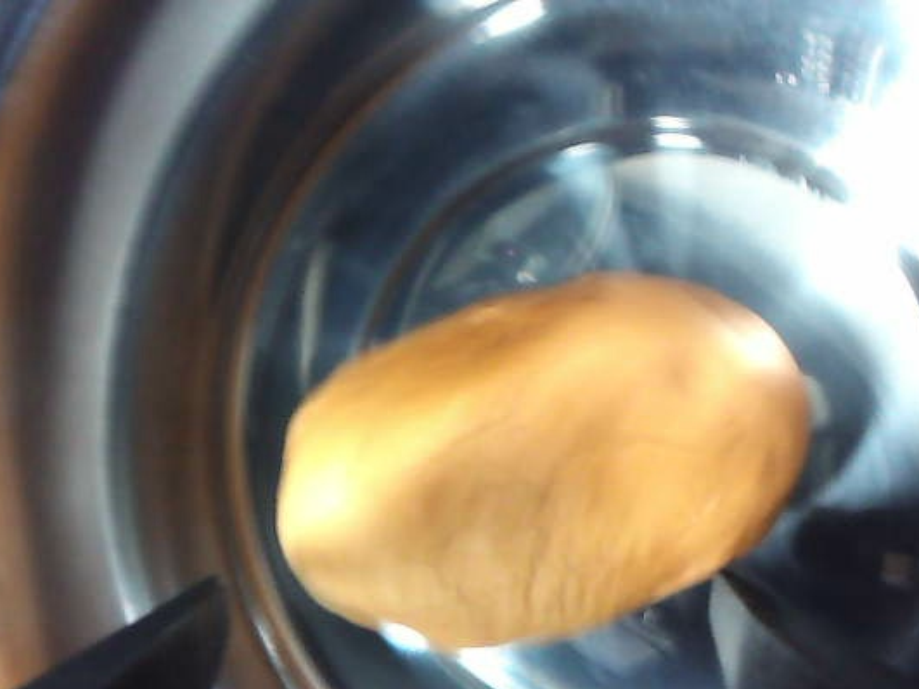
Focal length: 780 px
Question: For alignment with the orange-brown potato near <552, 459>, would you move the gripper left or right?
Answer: right

